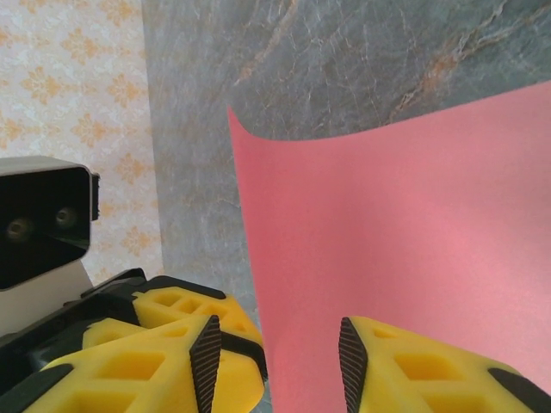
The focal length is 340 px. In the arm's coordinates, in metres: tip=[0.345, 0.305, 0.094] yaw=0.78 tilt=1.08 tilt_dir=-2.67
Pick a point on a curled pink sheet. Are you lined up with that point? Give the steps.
Curled pink sheet: at (410, 224)
Where the gripper would land, going straight down: (449, 277)
Error right in the picture ≈ -0.020 m
Error up in the picture ≈ 0.017 m
Picture right, in the arm's axes = (cos(yaw), sin(yaw)) = (cos(0.78), sin(0.78)) = (0.711, 0.703)
Picture up, in the arm's axes = (-sin(yaw), cos(yaw)) = (-0.703, 0.711)
Move = error right · picture right + error up · picture up = -0.020 · (0.711, 0.703) + 0.017 · (-0.703, 0.711) = (-0.026, -0.002) m
Goal = tip + move = (0.345, 0.305) + (-0.026, -0.002) = (0.319, 0.303) m
Distance to move = √((-0.026)² + (-0.002)²) = 0.026 m
Lined up (within 0.02 m)? 0.026 ≥ 0.02, so no
